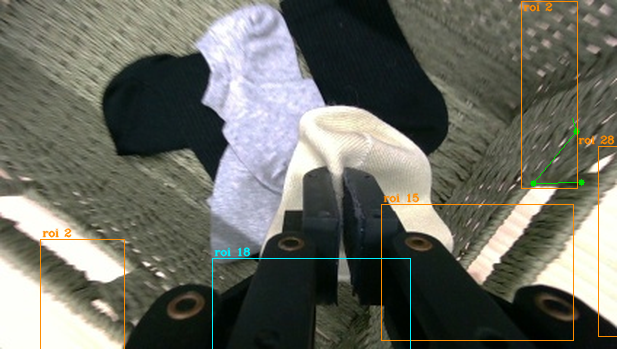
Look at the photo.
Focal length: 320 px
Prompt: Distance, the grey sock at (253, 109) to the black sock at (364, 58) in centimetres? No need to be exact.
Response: 9 cm.

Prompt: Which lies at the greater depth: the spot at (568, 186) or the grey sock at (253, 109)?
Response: The grey sock at (253, 109).

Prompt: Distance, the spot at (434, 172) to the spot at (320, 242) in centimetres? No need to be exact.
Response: 18 cm.

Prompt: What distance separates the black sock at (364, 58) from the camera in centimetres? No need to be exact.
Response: 23 cm.

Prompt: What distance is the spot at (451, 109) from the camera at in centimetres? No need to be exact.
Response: 23 cm.

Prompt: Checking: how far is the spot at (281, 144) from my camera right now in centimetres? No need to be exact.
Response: 22 cm.

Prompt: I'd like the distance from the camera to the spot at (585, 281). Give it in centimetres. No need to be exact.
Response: 24 cm.

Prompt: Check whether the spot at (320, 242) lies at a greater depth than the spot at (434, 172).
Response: Nope.

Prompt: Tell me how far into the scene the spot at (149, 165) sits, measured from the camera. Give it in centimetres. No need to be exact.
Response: 25 cm.

